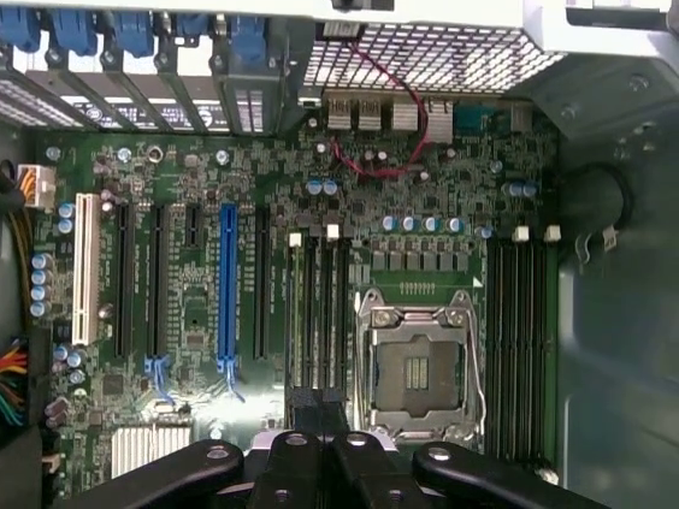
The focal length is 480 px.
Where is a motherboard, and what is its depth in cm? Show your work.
Pixel: (214, 274)
Opposite edges: (33, 316), (487, 284)
Apparent size = √((487 − 33)² + (316 − 284)²) = 455 px
True size ≈ 27.5 cm
Depth = focal length × true size / apparent size = 480 × 27.5 / 455 = 29.0 cm
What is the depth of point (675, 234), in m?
0.220
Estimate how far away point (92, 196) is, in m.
0.271
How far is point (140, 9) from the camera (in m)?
0.141
